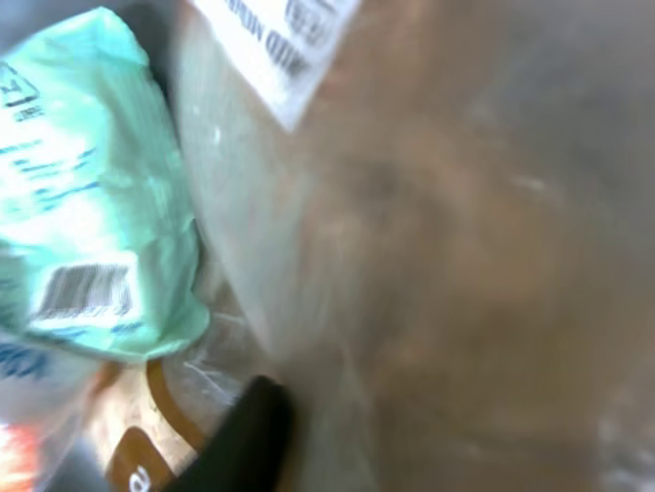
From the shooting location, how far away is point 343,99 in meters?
0.09

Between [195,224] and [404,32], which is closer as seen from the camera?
[404,32]

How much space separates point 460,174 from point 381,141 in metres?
0.02

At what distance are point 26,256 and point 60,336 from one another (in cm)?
2.3

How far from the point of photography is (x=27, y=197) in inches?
4.14

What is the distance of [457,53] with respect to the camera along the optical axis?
86 millimetres

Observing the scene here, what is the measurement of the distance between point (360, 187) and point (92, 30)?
6.6 cm

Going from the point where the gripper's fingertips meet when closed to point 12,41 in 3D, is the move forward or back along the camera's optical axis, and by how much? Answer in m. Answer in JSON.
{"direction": "forward", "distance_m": 0.023}

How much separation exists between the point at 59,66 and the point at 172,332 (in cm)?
6.3

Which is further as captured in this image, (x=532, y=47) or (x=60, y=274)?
(x=60, y=274)

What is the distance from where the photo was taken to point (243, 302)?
0.350ft

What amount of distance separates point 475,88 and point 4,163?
0.343ft

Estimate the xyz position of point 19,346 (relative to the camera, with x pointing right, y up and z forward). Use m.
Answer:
(-0.075, -0.024, 0.109)

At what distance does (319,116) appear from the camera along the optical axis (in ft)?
0.31

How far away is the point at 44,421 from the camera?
10.8 centimetres

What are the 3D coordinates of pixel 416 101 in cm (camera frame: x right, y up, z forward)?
(1.8, 2.9, 9.0)

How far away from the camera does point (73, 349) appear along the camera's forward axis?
0.11m

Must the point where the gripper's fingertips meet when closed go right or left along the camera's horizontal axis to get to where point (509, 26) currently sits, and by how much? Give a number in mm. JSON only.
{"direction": "right", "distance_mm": 33}

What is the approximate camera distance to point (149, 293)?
0.338 feet

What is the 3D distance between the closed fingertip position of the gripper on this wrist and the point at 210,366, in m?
0.03

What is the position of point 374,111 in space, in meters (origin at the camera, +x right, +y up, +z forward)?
(0.010, 0.028, 0.093)

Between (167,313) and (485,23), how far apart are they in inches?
3.64

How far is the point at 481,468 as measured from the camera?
3.61 inches

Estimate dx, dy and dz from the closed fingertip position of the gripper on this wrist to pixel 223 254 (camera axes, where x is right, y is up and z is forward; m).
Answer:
(-0.027, 0.032, 0.013)
